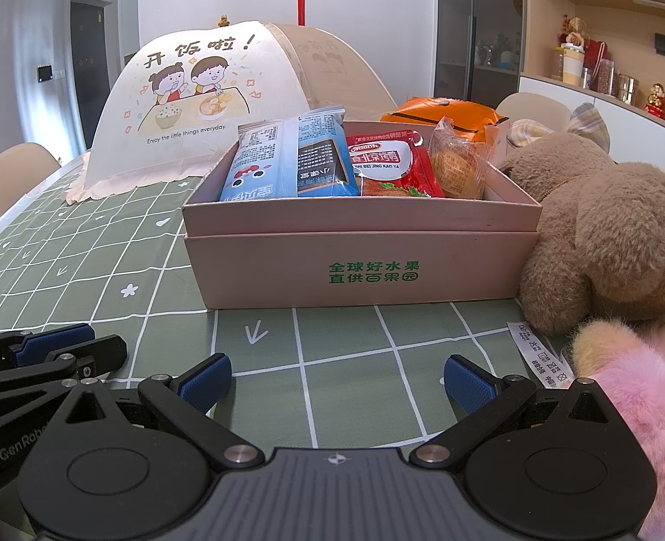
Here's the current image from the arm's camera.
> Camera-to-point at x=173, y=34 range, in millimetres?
I'd say 399 mm.
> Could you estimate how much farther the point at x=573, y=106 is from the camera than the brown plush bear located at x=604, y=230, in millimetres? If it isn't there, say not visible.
677 mm.
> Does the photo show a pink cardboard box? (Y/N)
Y
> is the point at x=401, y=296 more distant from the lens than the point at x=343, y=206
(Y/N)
Y
